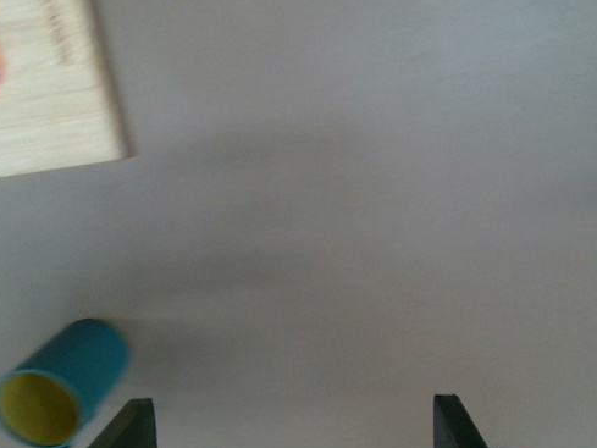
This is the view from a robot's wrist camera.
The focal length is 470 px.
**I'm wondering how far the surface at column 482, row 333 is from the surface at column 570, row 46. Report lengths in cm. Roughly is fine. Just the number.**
27

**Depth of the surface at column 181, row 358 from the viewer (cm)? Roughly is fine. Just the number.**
49

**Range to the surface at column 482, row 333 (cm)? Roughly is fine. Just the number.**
45

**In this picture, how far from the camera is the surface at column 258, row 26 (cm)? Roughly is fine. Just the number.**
40

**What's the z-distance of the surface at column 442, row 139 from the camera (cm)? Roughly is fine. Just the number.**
41

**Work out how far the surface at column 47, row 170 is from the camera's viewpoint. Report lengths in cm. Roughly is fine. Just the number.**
44

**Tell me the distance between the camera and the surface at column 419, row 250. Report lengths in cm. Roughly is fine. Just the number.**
44

